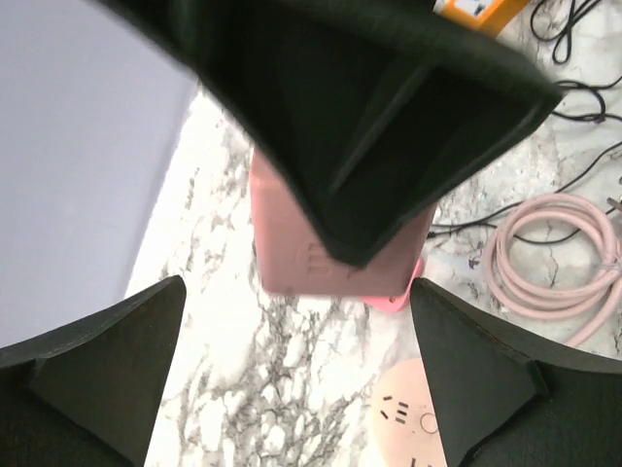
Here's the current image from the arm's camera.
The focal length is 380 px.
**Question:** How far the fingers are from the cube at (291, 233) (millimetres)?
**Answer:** 27

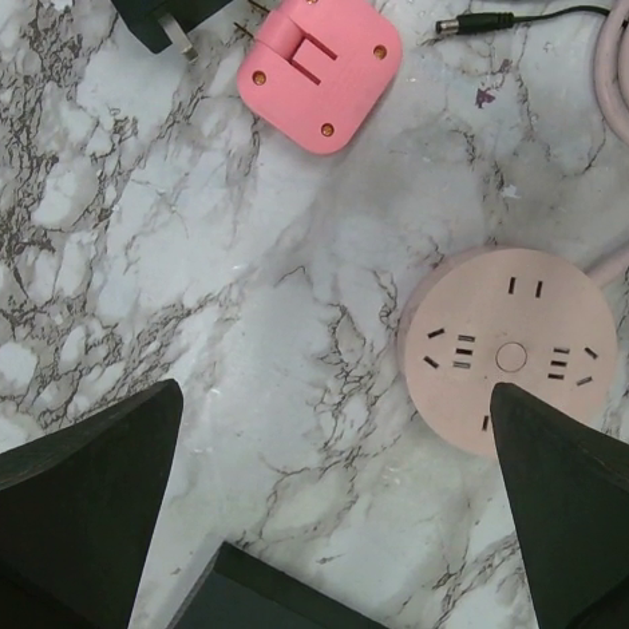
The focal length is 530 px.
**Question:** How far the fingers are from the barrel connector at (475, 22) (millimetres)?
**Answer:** 193

